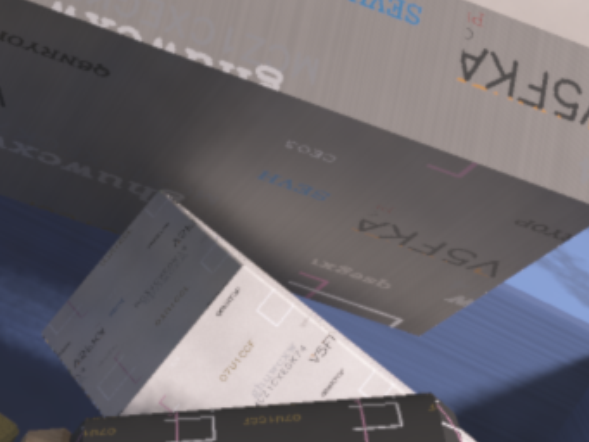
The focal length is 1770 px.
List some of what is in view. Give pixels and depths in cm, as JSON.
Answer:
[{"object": "box", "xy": [270, 97], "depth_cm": 58.3}]

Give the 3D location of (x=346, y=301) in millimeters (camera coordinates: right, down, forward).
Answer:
(21, 33, 730)

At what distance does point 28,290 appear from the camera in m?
0.788

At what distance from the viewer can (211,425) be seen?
54.3 cm

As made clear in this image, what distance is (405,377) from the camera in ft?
2.708

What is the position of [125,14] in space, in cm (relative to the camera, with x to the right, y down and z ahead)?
(-5.4, -6.6, 56.7)

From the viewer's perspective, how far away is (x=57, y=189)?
686 millimetres

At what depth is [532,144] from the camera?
1.991ft

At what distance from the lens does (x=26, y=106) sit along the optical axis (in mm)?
626

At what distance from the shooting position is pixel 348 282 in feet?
2.335

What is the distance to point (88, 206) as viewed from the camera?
2.282ft
